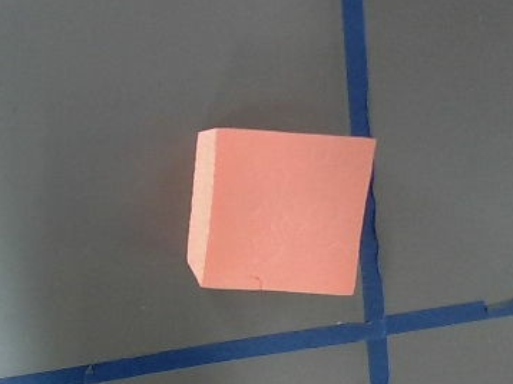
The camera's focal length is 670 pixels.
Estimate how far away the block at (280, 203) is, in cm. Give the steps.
Actual span ≈ 6.0 cm
Opposite edges: (274, 289), (286, 132)
Span in pixels = √((286 - 274)² + (289 - 132)²) = 157 px
Distance from the camera = focal length · actual span / span in pixels = 670 · 6.0 / 157 = 25.6 cm
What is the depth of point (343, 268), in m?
0.26
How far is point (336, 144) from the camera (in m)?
0.25
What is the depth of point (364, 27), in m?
0.30
